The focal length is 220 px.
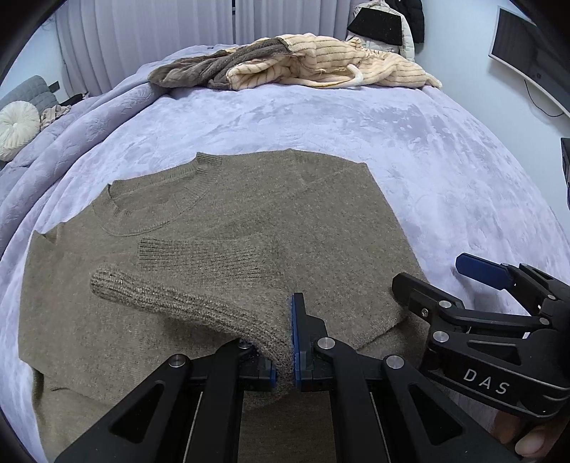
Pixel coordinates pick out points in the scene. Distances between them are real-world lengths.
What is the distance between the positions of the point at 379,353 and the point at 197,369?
0.111m

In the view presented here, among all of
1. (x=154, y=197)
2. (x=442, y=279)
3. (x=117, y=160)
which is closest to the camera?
(x=442, y=279)

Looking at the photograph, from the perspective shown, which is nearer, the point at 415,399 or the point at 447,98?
the point at 415,399

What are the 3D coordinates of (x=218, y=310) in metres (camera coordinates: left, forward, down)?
(0.027, 0.082, 0.027)

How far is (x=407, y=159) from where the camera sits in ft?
0.798

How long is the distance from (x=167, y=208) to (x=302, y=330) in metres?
0.181

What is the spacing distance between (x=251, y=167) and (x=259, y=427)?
0.225 m

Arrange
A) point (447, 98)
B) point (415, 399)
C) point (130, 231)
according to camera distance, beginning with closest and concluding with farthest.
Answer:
point (415, 399) → point (130, 231) → point (447, 98)

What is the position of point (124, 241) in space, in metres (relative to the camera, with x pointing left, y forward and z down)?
(0.161, 0.175, -0.002)

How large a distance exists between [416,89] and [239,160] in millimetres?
602

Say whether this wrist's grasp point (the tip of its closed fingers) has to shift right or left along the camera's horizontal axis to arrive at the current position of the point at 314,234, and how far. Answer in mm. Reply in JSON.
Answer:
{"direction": "right", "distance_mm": 22}

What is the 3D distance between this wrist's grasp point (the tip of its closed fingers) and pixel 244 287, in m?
0.028

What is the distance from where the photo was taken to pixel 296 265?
0.524ft

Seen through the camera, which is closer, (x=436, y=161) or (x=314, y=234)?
(x=314, y=234)

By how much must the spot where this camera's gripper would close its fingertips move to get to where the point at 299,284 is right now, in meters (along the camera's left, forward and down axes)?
(-0.009, 0.022, -0.006)

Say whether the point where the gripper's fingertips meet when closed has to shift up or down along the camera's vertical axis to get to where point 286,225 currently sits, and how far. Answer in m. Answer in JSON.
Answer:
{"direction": "up", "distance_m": 0.049}

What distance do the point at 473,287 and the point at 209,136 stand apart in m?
0.358

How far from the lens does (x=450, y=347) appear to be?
0.062m

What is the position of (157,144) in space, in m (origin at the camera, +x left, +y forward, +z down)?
(0.191, 0.260, -0.146)

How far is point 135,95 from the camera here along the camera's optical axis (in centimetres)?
35.4

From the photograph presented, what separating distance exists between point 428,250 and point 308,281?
0.118m

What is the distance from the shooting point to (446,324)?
7.7 centimetres

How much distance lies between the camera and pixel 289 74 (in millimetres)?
386

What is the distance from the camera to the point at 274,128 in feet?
0.858

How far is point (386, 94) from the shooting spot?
380mm

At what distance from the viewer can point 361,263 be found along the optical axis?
0.159m

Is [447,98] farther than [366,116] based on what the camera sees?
Yes
